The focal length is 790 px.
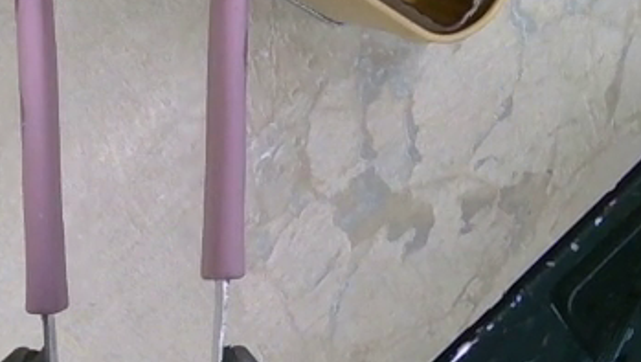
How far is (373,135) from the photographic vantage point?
300 mm

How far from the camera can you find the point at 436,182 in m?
0.32

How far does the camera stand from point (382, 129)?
0.990 ft

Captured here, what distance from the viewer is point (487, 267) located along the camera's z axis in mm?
349

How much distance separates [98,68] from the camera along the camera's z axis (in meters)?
0.24

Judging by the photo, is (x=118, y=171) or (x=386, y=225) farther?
(x=386, y=225)

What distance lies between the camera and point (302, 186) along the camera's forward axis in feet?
0.96

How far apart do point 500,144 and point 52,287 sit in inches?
9.44

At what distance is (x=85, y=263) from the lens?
0.26m

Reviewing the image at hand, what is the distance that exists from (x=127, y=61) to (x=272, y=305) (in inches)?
4.33

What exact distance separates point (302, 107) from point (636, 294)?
19.4cm

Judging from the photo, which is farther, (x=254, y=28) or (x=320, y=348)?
(x=320, y=348)

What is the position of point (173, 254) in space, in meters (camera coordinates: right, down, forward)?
(-0.052, 0.026, 0.273)

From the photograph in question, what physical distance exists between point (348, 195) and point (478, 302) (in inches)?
3.49

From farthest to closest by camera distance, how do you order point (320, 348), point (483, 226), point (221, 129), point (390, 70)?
point (483, 226)
point (320, 348)
point (390, 70)
point (221, 129)

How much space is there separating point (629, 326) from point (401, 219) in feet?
0.44

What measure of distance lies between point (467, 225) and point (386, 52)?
0.278 feet

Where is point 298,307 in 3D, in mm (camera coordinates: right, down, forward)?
(-9, 49, 307)

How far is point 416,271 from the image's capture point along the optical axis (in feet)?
1.08

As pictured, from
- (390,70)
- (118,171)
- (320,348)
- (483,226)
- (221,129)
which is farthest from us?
(483,226)

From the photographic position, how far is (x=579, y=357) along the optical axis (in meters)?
0.39

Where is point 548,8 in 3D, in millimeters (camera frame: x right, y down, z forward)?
(84, -65, 323)

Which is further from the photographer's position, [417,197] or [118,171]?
[417,197]
